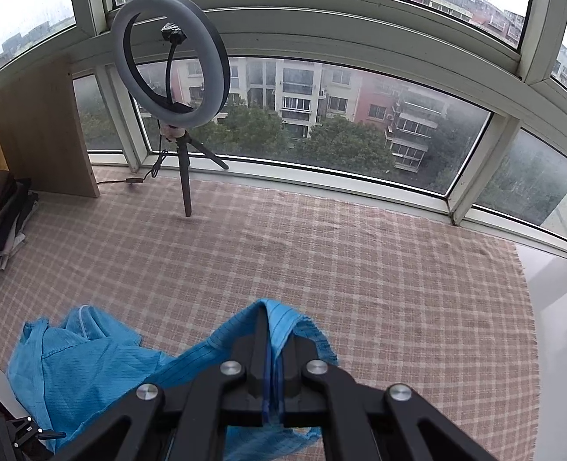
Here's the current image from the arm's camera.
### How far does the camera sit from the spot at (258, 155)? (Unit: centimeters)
67.2 centimeters

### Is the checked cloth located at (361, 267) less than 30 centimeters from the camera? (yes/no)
no

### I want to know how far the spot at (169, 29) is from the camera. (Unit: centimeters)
33.0 centimeters

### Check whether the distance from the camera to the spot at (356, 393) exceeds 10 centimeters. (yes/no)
no

